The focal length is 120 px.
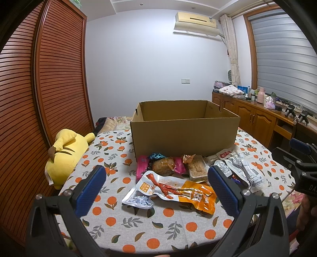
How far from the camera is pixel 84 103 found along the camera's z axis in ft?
3.610

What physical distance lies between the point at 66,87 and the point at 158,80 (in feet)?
5.386

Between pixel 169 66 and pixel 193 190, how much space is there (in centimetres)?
220.3

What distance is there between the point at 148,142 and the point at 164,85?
202.6 centimetres

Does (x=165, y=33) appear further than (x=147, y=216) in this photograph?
Yes

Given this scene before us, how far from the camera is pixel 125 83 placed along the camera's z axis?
6.643 ft

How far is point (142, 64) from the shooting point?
1920 millimetres

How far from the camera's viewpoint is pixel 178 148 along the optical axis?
321 millimetres

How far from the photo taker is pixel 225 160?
28.7 cm

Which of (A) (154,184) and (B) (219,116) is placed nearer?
(A) (154,184)

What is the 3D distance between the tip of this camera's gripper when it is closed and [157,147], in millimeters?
183

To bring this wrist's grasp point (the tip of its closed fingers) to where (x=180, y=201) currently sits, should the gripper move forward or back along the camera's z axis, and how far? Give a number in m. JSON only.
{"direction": "forward", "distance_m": 0.071}

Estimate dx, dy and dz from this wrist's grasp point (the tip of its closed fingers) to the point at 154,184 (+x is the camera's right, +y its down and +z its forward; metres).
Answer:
(-0.006, 0.077, 0.110)

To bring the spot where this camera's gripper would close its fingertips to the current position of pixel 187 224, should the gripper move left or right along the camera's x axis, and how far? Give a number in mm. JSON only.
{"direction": "right", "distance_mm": 53}

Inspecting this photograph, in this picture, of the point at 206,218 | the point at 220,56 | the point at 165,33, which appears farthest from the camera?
the point at 220,56

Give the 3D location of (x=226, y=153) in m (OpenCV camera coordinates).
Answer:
(0.197, 0.063, 0.306)

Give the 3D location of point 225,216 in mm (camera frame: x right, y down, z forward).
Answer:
(129, 163, 162)

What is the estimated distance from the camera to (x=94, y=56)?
1.713 meters

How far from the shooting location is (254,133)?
123.1 centimetres

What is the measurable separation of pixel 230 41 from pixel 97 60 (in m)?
2.491

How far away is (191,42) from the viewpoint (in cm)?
180.5

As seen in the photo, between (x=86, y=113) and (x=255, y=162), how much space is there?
1417 millimetres

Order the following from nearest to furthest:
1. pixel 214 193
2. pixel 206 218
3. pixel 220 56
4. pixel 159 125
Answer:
pixel 206 218 < pixel 214 193 < pixel 159 125 < pixel 220 56

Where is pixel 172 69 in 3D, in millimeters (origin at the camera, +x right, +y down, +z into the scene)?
(269, -1138, 2012)

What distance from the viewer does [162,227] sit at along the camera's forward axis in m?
0.163

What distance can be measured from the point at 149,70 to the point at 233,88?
152.6 cm

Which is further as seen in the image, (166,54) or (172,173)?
(166,54)
